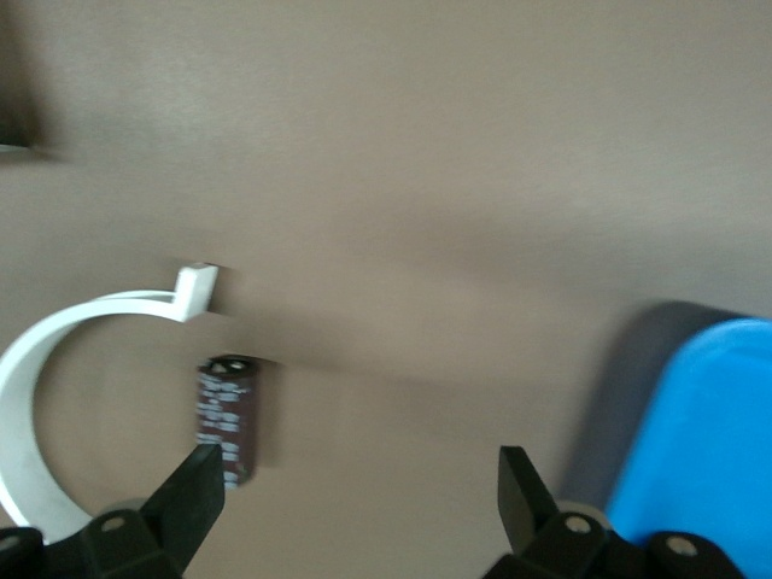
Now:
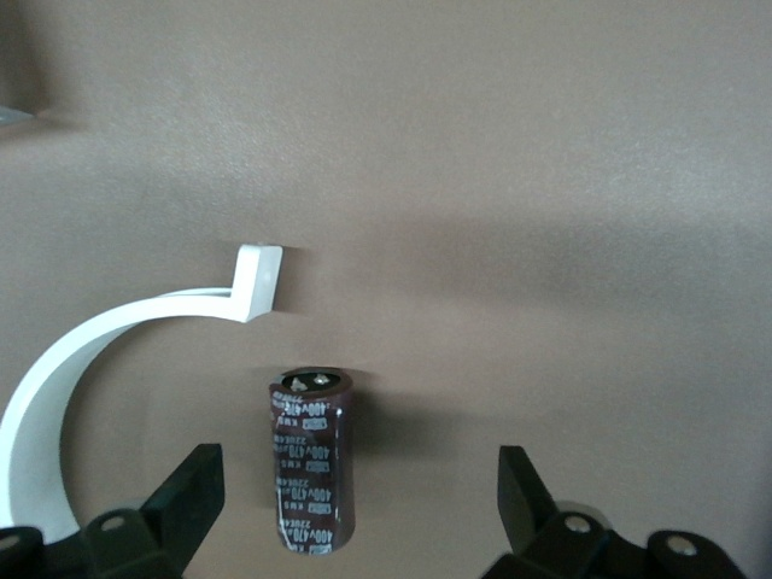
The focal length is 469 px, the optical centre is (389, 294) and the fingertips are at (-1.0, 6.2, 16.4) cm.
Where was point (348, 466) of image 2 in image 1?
[254, 428]
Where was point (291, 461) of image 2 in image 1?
[208, 421]
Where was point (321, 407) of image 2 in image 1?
[235, 386]
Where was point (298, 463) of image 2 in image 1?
[214, 424]
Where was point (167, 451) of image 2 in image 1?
[115, 408]
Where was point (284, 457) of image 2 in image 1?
[203, 418]
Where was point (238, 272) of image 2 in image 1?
[178, 285]
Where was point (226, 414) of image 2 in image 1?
[163, 383]
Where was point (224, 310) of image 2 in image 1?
[166, 312]
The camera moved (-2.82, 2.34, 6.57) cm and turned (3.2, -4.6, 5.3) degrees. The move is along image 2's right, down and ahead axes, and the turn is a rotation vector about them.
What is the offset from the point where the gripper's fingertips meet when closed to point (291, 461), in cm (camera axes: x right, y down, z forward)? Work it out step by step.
Same point in image 1: (208, 421)
Lens distortion: small
Without the rotation = (208, 421) rotated by (-3.2, 4.6, -5.3) degrees = (261, 460)
Parallax in x = 261 - 291 = -30 px
Pixels from centre = 261 - 389 = -128 px
Depth = (focal length * move right - pixels from centre * move ahead) / parallax = (469 * (-2.82) - (-128) * 6.57) / (-30) = (-1322.58 - (-840.96)) / (-30) = -481.62 / (-30) = 16.1 cm
Right of the camera = (x - centre x) * depth / focal length = (291 - 389) * 16.1 / 469 = -3.4 cm
Down from the camera = (y - centre y) * depth / focal length = (461 - 294) * 16.1 / 469 = 5.7 cm
From the fingertips = (right, down, depth) - fingertips = (-3.4, 5.7, 16.1) - (-1.0, 6.2, 16.4) = (-2.4, -0.5, -0.3) cm
Would the fingertips close on that exact spot? maybe
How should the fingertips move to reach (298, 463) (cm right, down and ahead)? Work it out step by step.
Same point in image 1: (214, 424)
Lens distortion: small
Without the rotation = (214, 424) rotated by (-3.2, 4.6, -5.3) degrees = (267, 463)
Parallax in x = 267 - 298 = -31 px
Pixels from centre = 267 - 389 = -122 px
Depth = (focal length * move right - pixels from centre * move ahead) / parallax = (469 * (-2.82) - (-122) * 6.57) / (-31) = (-1322.58 - (-801.54)) / (-31) = -521.04 / (-31) = 16.8 cm
Right of the camera = (x - centre x) * depth / focal length = (298 - 389) * 16.8 / 469 = -3.3 cm
Down from the camera = (y - centre y) * depth / focal length = (463 - 294) * 16.8 / 469 = 6.1 cm
From the fingertips = (right, down, depth) - fingertips = (-3.3, 6.1, 16.8) - (-1.0, 6.2, 16.4) = (-2.3, -0.1, 0.4) cm
Would the fingertips close on that exact spot? maybe
